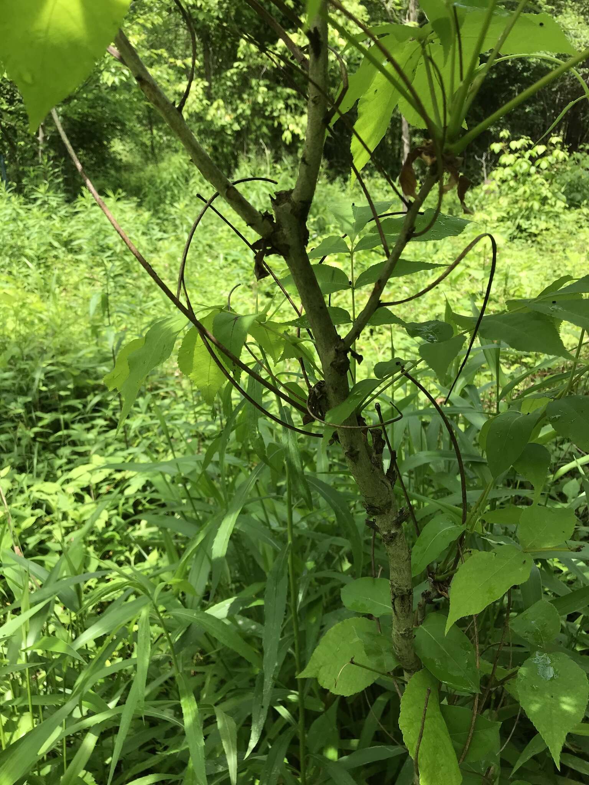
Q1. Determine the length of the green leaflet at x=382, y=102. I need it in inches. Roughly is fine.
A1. 5

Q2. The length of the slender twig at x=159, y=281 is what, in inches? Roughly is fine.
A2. 14

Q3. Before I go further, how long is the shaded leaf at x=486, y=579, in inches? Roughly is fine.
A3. 4

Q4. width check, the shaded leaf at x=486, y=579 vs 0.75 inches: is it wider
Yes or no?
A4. yes

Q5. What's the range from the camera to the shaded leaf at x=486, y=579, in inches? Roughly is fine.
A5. 24

